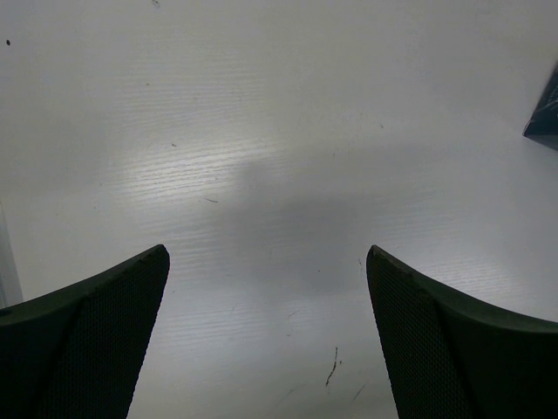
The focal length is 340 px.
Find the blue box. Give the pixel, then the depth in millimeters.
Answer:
(547, 122), 309 millimeters

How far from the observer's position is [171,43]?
0.920 feet

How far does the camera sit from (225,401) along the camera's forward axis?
31.8cm

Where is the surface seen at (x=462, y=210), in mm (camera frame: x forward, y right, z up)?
(322, 174, 2)

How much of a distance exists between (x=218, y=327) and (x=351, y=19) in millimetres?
296

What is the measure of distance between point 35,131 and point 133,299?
0.24 m

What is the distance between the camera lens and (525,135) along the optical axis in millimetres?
321

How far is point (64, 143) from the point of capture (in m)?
0.28

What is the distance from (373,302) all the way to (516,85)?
0.30 m

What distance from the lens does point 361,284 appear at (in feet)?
1.05

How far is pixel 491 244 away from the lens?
32.9 centimetres

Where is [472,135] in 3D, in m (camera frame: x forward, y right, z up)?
(0.315, 0.180, 0.071)

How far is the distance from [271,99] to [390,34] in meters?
0.12

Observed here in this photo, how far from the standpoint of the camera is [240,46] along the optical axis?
28.6cm

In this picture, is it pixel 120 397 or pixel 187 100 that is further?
pixel 187 100

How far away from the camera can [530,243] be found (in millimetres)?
333

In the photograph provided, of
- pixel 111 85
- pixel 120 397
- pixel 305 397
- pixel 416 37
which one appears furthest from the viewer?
pixel 305 397

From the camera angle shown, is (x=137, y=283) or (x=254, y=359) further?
(x=254, y=359)
